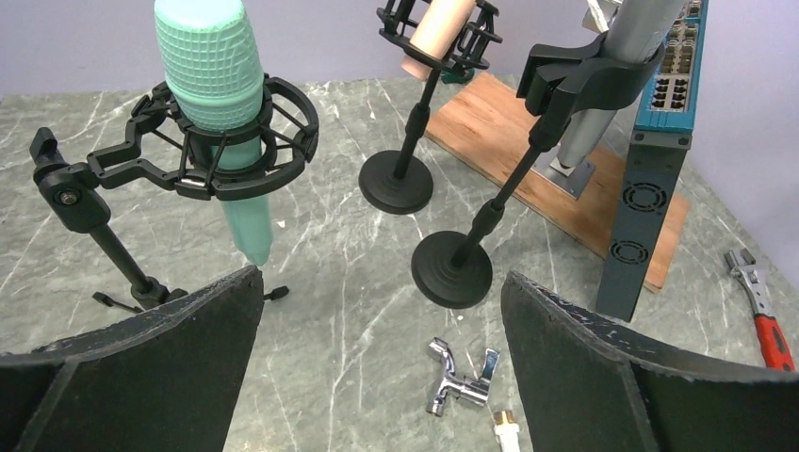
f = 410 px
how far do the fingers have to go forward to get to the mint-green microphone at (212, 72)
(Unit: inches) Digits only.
3.4
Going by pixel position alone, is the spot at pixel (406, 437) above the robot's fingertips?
No.
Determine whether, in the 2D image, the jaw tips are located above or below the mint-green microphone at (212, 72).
Below.
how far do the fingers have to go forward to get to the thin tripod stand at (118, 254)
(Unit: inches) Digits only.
2.4
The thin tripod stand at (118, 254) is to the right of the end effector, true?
No.
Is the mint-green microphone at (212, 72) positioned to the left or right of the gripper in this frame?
left
